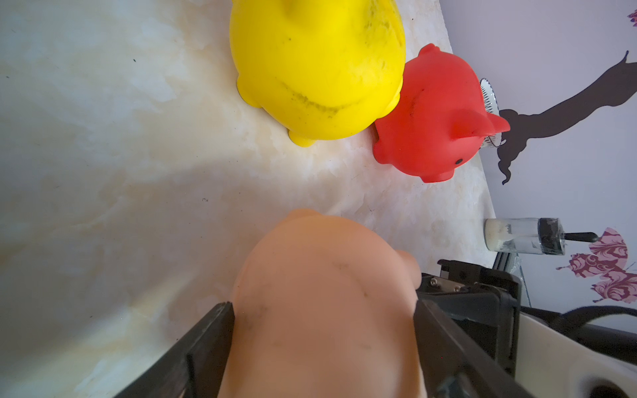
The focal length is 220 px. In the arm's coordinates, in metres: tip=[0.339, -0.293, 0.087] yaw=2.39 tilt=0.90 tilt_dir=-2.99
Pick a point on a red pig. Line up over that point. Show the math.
Red pig: at (434, 118)
Spot straight below the gripper: (320, 316)
Gap right in the image: about 0.128 m
Gap up in the image: about 0.128 m
Image right, in the arm's axes = (cos(yaw), sin(yaw)) = (cos(2.39), sin(2.39)) = (-0.731, 0.683)
Image up, in the arm's axes = (-sin(yaw), cos(yaw)) = (-0.683, -0.731)
Move = gap right * image right + gap up * image up = 0.128 * (-0.731, 0.683) + 0.128 * (-0.683, -0.731) = (-0.181, -0.006) m
Goal = tip + move = (0.339, -0.293) + (-0.181, -0.006) = (0.158, -0.299) m
Length of the move = sqrt((-0.181)^2 + (-0.006)^2) = 0.181 m
Lined up already (within 0.02 m)? 0.181 >= 0.02, so no
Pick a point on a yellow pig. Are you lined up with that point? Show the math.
Yellow pig: at (317, 68)
Spot straight below the gripper: (320, 316)
Gap right in the image: about -0.003 m
Gap up in the image: about 0.109 m
Image right, in the arm's axes = (cos(yaw), sin(yaw)) = (cos(2.39), sin(2.39)) = (-0.731, 0.683)
Image up, in the arm's axes = (-sin(yaw), cos(yaw)) = (-0.683, -0.731)
Move = gap right * image right + gap up * image up = -0.003 * (-0.731, 0.683) + 0.109 * (-0.683, -0.731) = (-0.072, -0.082) m
Goal = tip + move = (0.339, -0.293) + (-0.072, -0.082) = (0.267, -0.375) m
Length of the move = sqrt((-0.072)^2 + (-0.082)^2) = 0.109 m
Lined up (within 0.02 m)? 0.109 >= 0.02, so no
